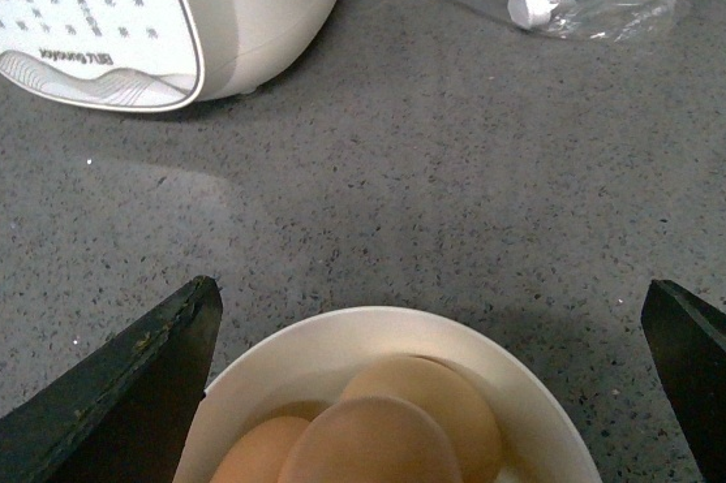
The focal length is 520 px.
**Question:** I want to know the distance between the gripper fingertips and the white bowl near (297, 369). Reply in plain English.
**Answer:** Around 0.081 metres to the white bowl.

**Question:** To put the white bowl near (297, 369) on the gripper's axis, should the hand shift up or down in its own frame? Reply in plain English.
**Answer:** You'd move down.

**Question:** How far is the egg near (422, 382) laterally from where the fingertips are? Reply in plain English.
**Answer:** It's 0.004 metres right.

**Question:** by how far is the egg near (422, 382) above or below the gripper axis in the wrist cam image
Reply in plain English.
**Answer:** Should be 0.057 metres down.

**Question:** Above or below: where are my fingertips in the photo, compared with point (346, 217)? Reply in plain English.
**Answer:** The fingertips appear below point (346, 217) in the photo.

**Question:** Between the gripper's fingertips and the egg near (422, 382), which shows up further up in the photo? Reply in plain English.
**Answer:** In the photo, the gripper's fingertips appear further up.

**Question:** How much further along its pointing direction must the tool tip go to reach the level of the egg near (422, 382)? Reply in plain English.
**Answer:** Approx. 0.025 metres.

